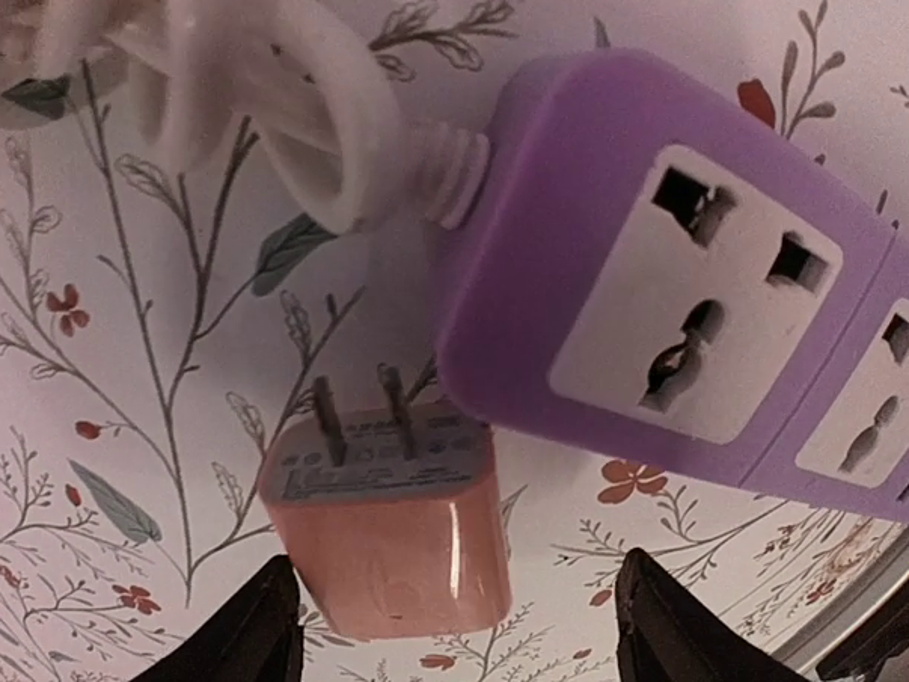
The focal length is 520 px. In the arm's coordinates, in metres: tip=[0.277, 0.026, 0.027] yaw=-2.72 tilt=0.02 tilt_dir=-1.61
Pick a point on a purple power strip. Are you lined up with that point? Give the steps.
Purple power strip: pixel (676, 305)
Going straight down, the gripper lands at: (457, 582)
Offset right in the image ≈ 0.027 m
Offset up in the image ≈ 0.063 m
Image right, in the arm's axes = (cos(yaw), sin(yaw)) = (cos(-2.72), sin(-2.72)) = (-0.912, -0.409)
Image up, in the arm's axes = (-sin(yaw), cos(yaw)) = (0.409, -0.912)
Move = offset right * image right + offset up * image up = 0.027 * (-0.912, -0.409) + 0.063 * (0.409, -0.912) = (0.001, -0.068) m
New position = tip + move = (0.277, 0.026) + (0.001, -0.068) = (0.278, -0.042) m
Length of the move = sqrt(0.001^2 + (-0.068)^2) = 0.068 m
Lined up (within 0.02 m)? 0.068 >= 0.02, so no
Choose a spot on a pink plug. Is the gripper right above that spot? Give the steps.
Pink plug: pixel (389, 537)
Going straight down, the gripper lands at: (457, 582)
Offset right in the image ≈ -0.012 m
Offset up in the image ≈ 0.020 m
Image right, in the arm's axes = (cos(yaw), sin(yaw)) = (cos(-2.72), sin(-2.72)) = (-0.912, -0.409)
Image up, in the arm's axes = (-sin(yaw), cos(yaw)) = (0.409, -0.912)
Move = offset right * image right + offset up * image up = -0.012 * (-0.912, -0.409) + 0.020 * (0.409, -0.912) = (0.019, -0.013) m
New position = tip + move = (0.277, 0.026) + (0.019, -0.013) = (0.296, 0.013) m
Length of the move = sqrt(0.019^2 + (-0.013)^2) = 0.023 m
Lined up (within 0.02 m)? 0.023 >= 0.02, so no
